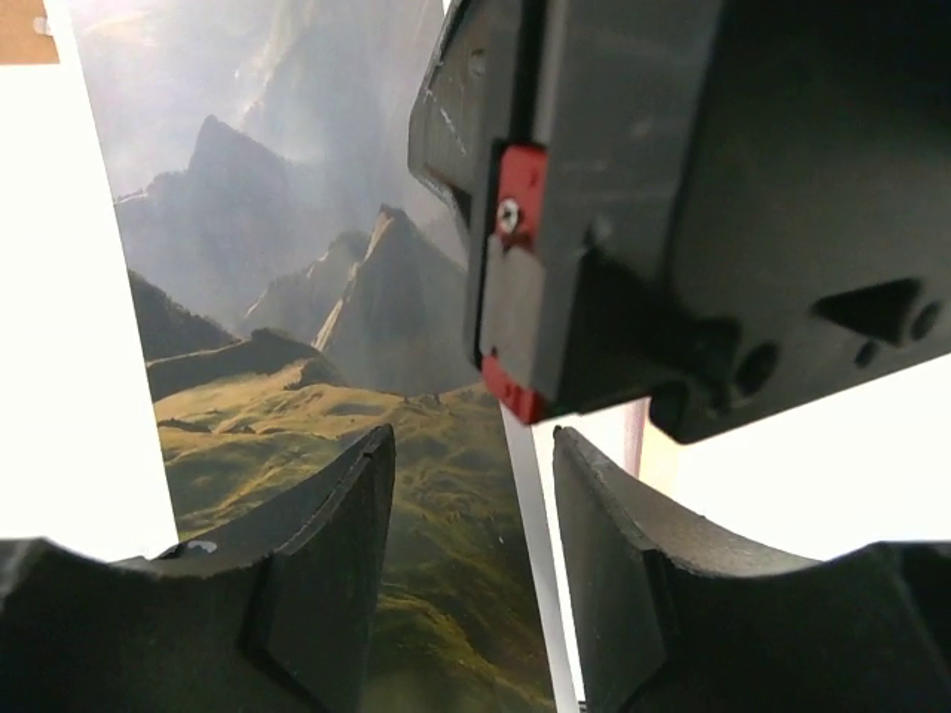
Find: distance between gripper tips and the wooden strip at pixel x=24, y=45. Give it in centimetres. Return JSON.
Answer:
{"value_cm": 34.6}
